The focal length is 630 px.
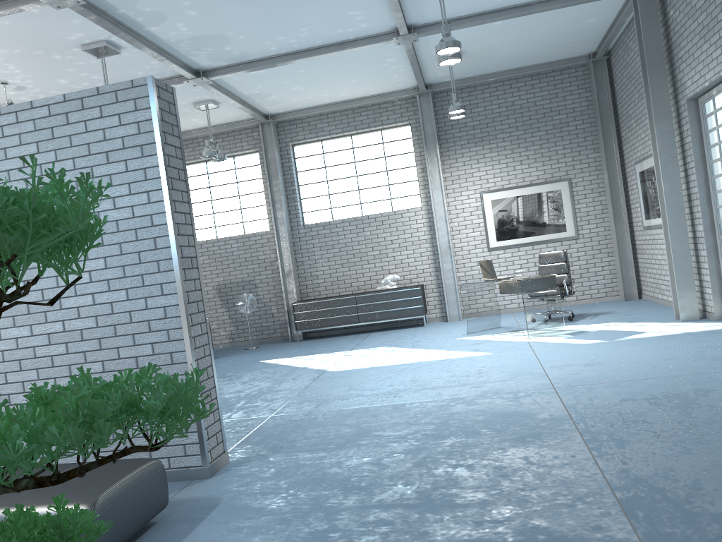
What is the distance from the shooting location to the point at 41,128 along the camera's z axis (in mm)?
3980

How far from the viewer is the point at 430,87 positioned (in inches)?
414

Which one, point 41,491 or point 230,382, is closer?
point 41,491

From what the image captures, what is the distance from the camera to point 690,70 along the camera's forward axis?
6714 mm

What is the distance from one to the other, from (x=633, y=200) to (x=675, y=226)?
2.71 meters

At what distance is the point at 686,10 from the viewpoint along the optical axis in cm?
660

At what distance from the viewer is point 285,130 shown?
36.8 feet

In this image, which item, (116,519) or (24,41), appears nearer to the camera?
(116,519)

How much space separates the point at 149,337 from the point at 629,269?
27.4ft

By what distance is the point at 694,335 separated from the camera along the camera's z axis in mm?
6289

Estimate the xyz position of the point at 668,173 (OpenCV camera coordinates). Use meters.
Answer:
(3.54, -1.12, 7.20)

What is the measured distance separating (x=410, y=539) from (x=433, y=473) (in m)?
0.78

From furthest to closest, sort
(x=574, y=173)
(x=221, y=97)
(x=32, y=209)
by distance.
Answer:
(x=574, y=173) > (x=221, y=97) > (x=32, y=209)

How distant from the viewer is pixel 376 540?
2668 millimetres

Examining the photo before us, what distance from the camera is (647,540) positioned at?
2351 millimetres

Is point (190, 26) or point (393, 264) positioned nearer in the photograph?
point (190, 26)

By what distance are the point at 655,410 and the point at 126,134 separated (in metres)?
3.74

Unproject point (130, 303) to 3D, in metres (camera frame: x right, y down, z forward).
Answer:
(-1.44, 0.21, 3.91)

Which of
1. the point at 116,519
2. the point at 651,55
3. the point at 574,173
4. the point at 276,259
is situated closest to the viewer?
the point at 116,519

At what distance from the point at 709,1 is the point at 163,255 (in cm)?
562

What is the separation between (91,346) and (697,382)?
4182mm

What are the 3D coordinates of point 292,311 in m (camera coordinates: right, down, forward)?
(-1.22, 0.72, 11.10)

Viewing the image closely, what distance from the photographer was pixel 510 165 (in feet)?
34.6
